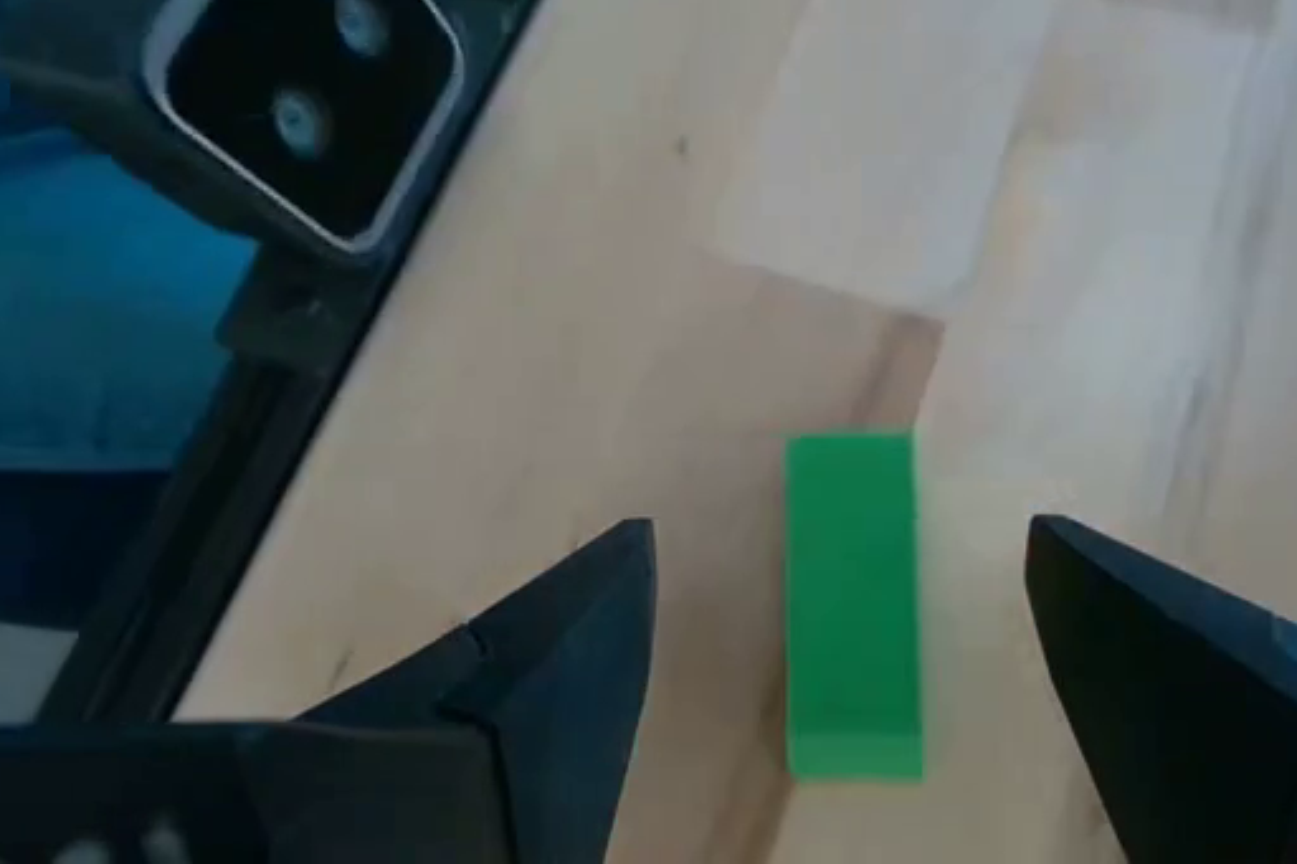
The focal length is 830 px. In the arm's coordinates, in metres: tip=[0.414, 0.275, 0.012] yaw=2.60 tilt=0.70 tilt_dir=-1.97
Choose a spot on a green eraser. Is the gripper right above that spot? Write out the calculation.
Green eraser: at (852, 495)
Going straight down, the gripper lands at: (855, 563)
Error right in the image ≈ 0.000 m
Error up in the image ≈ 0.009 m
Image right, in the arm's axes = (cos(yaw), sin(yaw)) = (cos(2.60), sin(2.60)) = (-0.857, 0.516)
Image up, in the arm's axes = (-sin(yaw), cos(yaw)) = (-0.516, -0.857)
Move = error right × image right + error up × image up = 0.000 × (-0.857, 0.516) + 0.009 × (-0.516, -0.857) = (-0.005, -0.008) m
Goal = tip + move = (0.414, 0.275) + (-0.005, -0.008) = (0.409, 0.267) m
Distance to move = √((-0.005)² + (-0.008)²) = 0.009 m
Lined up (within 0.02 m)? 0.009 < 0.02, so yes
